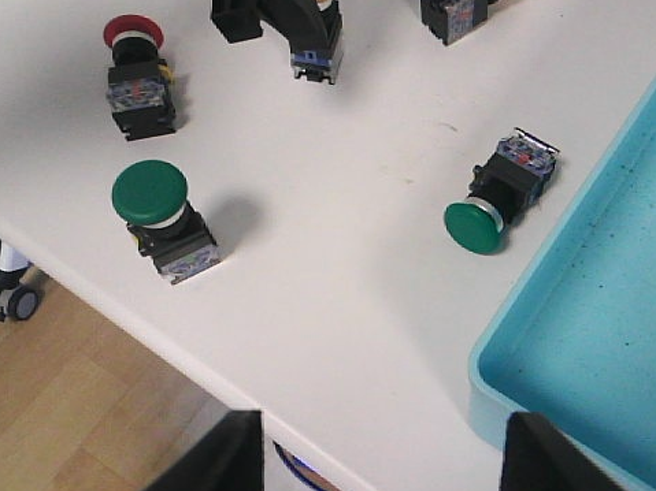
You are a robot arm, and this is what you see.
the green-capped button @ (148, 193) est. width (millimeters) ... 37
